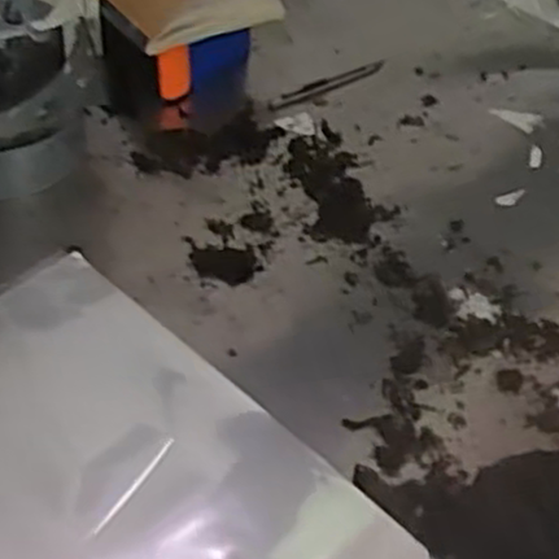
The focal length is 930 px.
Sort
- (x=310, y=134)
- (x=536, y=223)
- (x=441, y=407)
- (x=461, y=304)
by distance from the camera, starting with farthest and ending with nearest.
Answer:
(x=310, y=134) > (x=536, y=223) > (x=461, y=304) > (x=441, y=407)

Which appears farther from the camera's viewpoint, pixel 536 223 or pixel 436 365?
pixel 536 223

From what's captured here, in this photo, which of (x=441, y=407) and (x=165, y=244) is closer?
(x=441, y=407)

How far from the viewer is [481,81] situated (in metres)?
0.91

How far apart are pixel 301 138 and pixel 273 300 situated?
0.687 feet

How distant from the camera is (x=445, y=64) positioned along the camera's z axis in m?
0.93

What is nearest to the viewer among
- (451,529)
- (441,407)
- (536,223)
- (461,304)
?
(451,529)

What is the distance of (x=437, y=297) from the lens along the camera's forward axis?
2.322ft

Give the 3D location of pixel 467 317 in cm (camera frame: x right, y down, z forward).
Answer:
(13.9, 2.8, 69.3)

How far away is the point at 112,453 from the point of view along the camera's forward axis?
0.58 m

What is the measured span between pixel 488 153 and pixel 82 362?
1.383ft

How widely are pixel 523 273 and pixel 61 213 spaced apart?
37.9cm

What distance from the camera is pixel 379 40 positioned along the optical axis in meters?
0.99

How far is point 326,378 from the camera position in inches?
25.40

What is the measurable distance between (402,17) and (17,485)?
69.6 centimetres

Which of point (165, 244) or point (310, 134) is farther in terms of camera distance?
point (310, 134)

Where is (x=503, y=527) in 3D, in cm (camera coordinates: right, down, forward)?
(13.1, 14.5, 54.9)

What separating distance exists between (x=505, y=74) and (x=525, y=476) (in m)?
0.47

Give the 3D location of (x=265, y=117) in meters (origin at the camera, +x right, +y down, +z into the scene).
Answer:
(-0.014, -0.154, 0.877)

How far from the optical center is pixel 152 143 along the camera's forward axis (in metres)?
0.84

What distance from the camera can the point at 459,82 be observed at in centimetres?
91.8

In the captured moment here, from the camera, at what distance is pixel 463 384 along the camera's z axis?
64.6 cm

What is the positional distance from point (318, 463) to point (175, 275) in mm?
200
